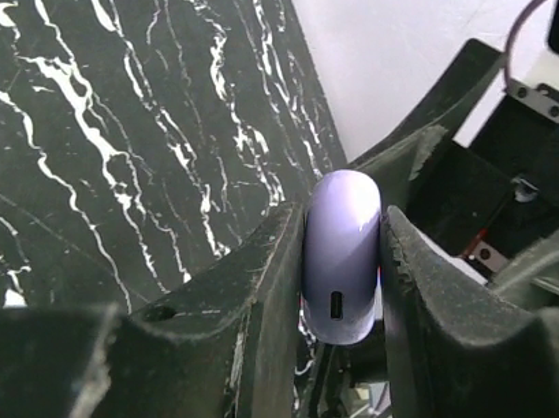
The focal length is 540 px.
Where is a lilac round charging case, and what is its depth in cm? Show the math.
Location: (343, 224)
Opposite edges: (337, 344), (345, 170)
Size in the image = sqrt((345 - 337)^2 + (344 - 170)^2) = 174 px
True size: about 4.6 cm
Distance = focal length * true size / size in the image = 540 * 4.6 / 174 = 14.3 cm
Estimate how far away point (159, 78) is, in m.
0.347
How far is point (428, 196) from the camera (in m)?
0.278
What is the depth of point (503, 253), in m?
0.267
